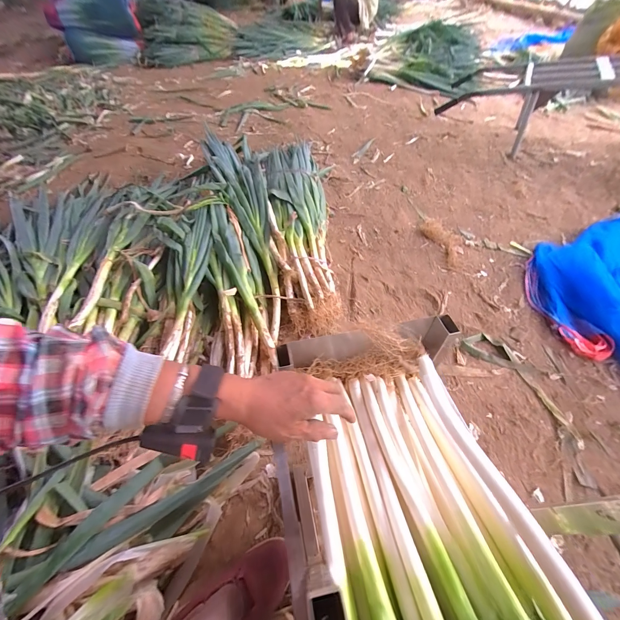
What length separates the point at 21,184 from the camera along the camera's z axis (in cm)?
121.8

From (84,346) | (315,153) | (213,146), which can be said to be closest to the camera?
(84,346)

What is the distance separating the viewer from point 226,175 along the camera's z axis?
974mm

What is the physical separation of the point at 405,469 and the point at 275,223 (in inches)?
28.60

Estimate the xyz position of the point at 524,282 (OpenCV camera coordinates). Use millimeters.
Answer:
(685, -87, 911)

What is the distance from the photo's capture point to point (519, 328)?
2.632 feet

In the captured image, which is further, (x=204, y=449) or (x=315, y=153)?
(x=315, y=153)

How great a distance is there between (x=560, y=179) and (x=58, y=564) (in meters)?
1.943

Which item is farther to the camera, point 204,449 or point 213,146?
point 213,146

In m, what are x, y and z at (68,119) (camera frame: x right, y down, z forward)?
(-1.334, -1.053, 1.581)

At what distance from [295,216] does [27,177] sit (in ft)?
4.146

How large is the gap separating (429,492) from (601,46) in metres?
2.699

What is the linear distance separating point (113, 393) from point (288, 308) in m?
0.560

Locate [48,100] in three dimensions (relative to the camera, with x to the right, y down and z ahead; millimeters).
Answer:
(-1493, -1198, 1631)

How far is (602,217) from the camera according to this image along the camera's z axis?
3.592ft

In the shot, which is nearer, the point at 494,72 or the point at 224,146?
the point at 224,146

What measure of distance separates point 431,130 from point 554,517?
1.809 metres

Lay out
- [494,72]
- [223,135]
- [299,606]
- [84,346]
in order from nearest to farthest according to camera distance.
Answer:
[84,346], [299,606], [223,135], [494,72]

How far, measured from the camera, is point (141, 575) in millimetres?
416

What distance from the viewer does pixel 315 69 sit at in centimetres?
189.7

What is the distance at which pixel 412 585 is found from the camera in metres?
0.329

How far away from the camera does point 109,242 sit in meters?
0.839

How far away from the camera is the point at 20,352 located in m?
0.200
